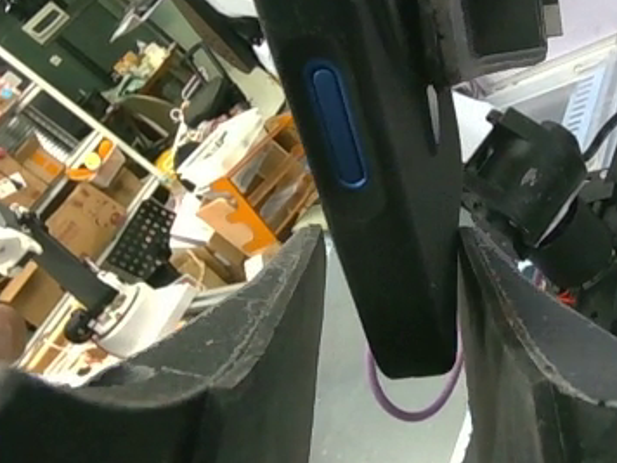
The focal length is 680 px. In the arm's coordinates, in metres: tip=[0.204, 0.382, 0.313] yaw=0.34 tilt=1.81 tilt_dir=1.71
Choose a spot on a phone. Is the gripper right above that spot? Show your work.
Phone: pixel (354, 40)
Spot straight below the gripper: below the image
Offset right in the image ~ 0.038 m
Offset up in the image ~ -0.042 m (measured parallel to the ground, though from here the point appears above the landing spot)
Image right, in the arm's axes = (cos(yaw), sin(yaw)) = (cos(0.34), sin(0.34)) = (0.943, 0.333)
Image up, in the arm's axes = (-sin(yaw), cos(yaw)) = (-0.333, 0.943)
Move = offset right * image right + offset up * image up = 0.038 * (0.943, 0.333) + (-0.042) * (-0.333, 0.943) = (0.050, -0.027) m
New position = tip + move = (0.204, 0.382) + (0.050, -0.027) = (0.254, 0.355) m
Length of the move = sqrt(0.050**2 + (-0.027)**2) = 0.057 m
Lined up (within 0.02 m)? 0.057 >= 0.02, so no
